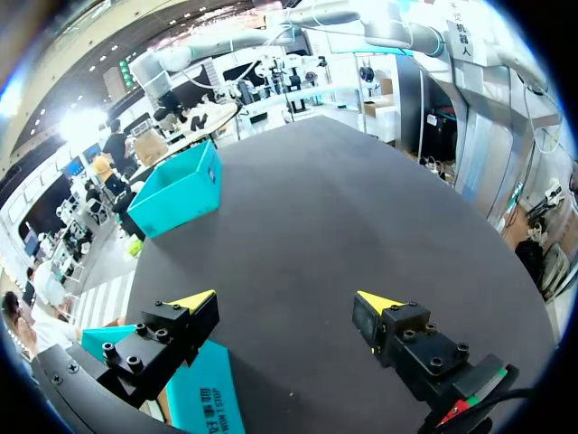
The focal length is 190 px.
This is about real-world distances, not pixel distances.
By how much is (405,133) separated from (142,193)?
2.377m

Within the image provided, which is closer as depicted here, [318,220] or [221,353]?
[221,353]

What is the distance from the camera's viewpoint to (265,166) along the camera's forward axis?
0.688 meters

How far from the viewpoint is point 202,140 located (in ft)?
6.136

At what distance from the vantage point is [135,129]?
3667 millimetres

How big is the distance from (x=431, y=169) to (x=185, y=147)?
8.949ft

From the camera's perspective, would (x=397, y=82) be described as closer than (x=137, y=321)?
No

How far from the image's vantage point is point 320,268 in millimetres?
340

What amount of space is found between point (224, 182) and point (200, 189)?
194 mm

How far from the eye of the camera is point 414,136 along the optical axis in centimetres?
170.3

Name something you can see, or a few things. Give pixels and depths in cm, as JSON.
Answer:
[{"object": "empty box", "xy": [176, 194], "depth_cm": 49.0}]

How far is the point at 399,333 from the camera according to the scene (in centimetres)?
5.7

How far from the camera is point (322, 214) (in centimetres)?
43.7

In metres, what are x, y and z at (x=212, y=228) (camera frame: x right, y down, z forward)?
(-0.206, 0.018, 0.504)

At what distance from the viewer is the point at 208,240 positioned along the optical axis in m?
0.472

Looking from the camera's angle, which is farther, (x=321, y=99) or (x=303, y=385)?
(x=321, y=99)

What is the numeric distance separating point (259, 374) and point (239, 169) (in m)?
0.695

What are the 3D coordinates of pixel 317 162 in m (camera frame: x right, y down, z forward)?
(0.103, -0.201, 0.621)
